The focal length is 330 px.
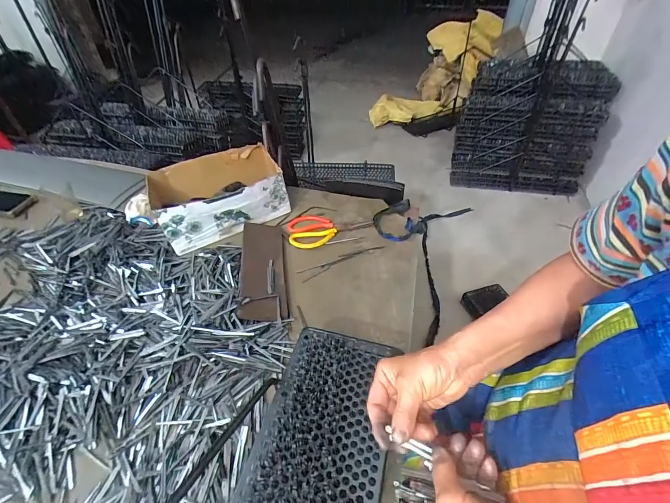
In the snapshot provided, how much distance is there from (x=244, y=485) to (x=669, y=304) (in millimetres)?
391

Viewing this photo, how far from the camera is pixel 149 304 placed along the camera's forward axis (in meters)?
0.607

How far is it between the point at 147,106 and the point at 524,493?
171.8cm

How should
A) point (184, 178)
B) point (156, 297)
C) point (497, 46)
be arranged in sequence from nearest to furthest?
point (156, 297), point (184, 178), point (497, 46)

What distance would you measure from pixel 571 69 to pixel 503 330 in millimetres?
1436

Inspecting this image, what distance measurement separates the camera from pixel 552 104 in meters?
1.346

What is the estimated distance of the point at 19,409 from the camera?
46.6 cm

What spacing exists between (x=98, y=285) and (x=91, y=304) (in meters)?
0.048

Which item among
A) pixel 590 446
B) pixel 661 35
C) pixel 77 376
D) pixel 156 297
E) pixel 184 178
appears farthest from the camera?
pixel 661 35

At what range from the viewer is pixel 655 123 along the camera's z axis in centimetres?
124.0

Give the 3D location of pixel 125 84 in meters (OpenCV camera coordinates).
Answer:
(-0.895, -0.713, 1.408)

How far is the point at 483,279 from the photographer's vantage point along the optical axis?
130.2 centimetres

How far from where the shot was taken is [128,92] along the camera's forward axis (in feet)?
4.681

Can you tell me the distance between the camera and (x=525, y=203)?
155.3 centimetres

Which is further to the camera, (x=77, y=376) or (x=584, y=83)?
(x=584, y=83)

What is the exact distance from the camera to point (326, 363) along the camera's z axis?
0.436 metres

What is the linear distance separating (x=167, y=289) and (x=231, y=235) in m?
0.189

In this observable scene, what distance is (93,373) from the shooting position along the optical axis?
0.509m

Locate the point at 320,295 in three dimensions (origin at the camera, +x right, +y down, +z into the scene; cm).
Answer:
(-2.6, 8.2, 61.4)

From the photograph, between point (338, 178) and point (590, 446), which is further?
point (338, 178)

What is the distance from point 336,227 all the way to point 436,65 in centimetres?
197.8

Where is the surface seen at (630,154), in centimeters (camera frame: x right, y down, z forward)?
(118.2, -38.9, 132.1)
